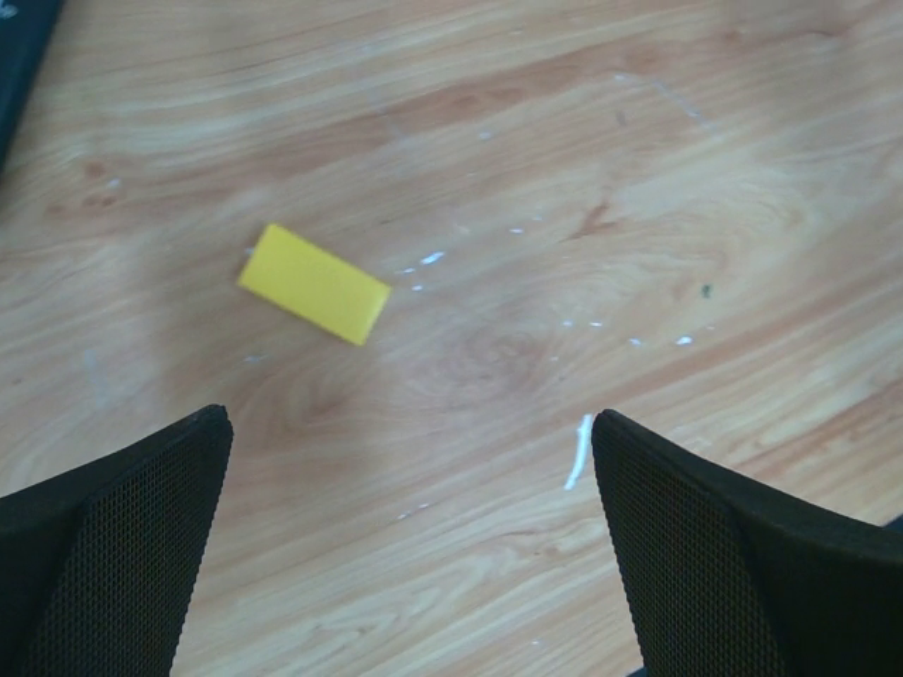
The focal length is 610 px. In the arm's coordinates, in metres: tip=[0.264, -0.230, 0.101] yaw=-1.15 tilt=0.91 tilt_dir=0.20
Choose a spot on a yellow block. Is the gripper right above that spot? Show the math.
Yellow block: at (294, 274)
Where the gripper would land: (348, 391)
Offset right in the image ≈ -0.022 m
Offset up in the image ≈ 0.043 m
Image right, in the arm's axes = (cos(yaw), sin(yaw)) = (cos(-1.15), sin(-1.15)) = (0.408, -0.913)
Image up, in the arm's axes = (-sin(yaw), cos(yaw)) = (0.913, 0.408)
Move = offset right × image right + offset up × image up = -0.022 × (0.408, -0.913) + 0.043 × (0.913, 0.408) = (0.030, 0.038) m
New position = tip + move = (0.264, -0.230) + (0.030, 0.038) = (0.294, -0.192) m
Length of the move = √(0.030² + 0.038²) = 0.048 m
Lined up (within 0.02 m)? 0.048 ≥ 0.02, so no
